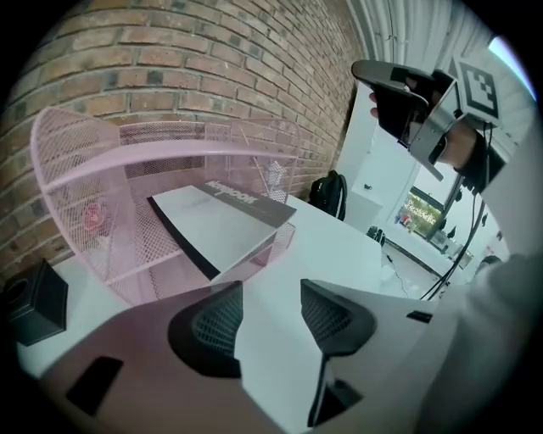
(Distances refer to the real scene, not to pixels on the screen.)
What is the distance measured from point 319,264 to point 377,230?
1691mm

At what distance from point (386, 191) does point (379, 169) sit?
355mm

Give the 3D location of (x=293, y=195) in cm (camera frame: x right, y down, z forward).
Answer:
(17.1, -16.9, 93.4)

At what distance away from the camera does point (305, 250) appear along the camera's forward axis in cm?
35.7

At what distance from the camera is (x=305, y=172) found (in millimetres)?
907

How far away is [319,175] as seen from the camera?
3.703ft

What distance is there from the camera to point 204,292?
0.234 ft

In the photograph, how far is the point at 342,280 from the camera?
11.31 inches

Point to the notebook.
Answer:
[215,223]

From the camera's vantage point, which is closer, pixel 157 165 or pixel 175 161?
pixel 157 165

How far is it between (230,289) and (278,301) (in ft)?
0.614

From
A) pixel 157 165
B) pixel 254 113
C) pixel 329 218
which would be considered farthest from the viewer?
pixel 329 218

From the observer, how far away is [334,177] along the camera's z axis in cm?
77.8

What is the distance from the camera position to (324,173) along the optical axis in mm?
1212

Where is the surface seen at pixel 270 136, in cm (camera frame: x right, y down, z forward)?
(0.1, -35.6, 50.5)

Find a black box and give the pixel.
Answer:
(35, 300)

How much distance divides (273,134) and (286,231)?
45.4 cm

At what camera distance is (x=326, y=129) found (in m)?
0.817

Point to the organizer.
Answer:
(128,160)

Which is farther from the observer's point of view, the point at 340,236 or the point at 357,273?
the point at 340,236
